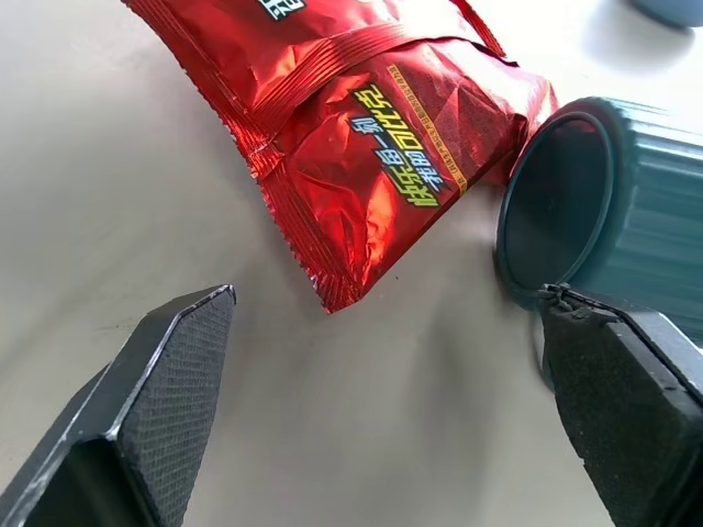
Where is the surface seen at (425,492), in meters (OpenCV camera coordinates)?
(0.020, 0.057, 0.107)

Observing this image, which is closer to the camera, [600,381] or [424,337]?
[600,381]

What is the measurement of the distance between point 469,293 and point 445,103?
60 mm

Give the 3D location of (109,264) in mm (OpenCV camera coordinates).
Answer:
(-65, 0, 119)

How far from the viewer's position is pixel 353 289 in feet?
0.35

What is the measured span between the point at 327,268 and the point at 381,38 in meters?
0.07

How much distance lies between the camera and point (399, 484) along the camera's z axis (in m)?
0.11

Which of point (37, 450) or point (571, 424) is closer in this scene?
point (37, 450)

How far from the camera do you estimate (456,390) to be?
0.12 m

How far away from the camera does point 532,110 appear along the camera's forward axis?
0.488 feet

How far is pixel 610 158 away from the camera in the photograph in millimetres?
107

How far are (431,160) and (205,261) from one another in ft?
0.23

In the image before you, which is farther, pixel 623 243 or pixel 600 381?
pixel 623 243

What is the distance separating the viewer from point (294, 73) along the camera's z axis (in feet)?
0.40

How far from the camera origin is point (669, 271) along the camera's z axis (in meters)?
0.10

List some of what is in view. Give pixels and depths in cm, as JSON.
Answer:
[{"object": "dark green cup", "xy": [598, 208], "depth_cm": 11.0}, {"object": "red snack packet", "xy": [363, 131], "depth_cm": 11.7}]

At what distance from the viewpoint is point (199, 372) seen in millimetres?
80

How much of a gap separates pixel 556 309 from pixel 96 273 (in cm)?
11.5
